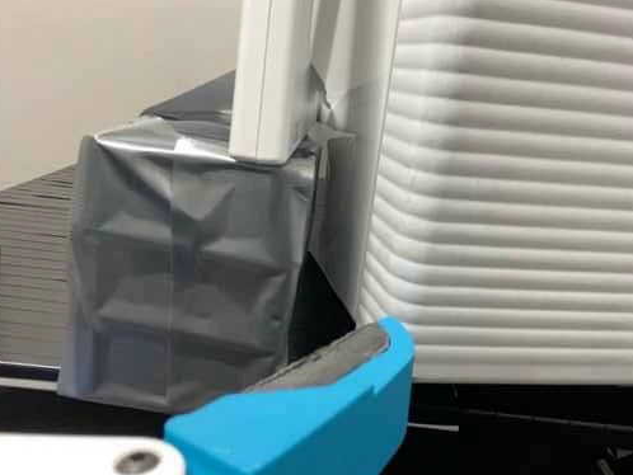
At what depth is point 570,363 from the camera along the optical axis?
0.202 metres

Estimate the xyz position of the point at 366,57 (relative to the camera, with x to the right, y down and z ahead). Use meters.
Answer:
(0.020, -0.073, 0.230)

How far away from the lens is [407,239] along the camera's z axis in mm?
186

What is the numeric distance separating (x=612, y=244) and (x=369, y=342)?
124 millimetres

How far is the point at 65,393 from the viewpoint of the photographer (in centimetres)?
22.9

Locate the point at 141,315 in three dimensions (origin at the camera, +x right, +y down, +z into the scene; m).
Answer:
(-0.069, 0.031, 0.217)

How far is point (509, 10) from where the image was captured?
0.166 meters

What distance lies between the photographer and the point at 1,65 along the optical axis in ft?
2.791

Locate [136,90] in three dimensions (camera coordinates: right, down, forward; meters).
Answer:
(-0.268, -0.218, 0.843)

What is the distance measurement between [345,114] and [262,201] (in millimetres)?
83

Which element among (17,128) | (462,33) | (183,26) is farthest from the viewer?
(17,128)

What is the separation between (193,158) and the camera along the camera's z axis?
0.197 metres

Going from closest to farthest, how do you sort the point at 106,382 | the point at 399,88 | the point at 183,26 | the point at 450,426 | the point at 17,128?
the point at 399,88 → the point at 106,382 → the point at 450,426 → the point at 183,26 → the point at 17,128

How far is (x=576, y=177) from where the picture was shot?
7.11 inches

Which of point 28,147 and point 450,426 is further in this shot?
point 28,147

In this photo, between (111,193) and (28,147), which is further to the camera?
(28,147)

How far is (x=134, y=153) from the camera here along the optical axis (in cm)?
19.7

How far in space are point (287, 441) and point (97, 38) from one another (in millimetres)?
876

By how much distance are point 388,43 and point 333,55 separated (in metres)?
0.080

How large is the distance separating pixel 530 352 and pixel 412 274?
2.13 inches

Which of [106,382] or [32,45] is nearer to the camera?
[106,382]

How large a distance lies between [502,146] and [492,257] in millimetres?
36

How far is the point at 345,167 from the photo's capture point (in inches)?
10.08
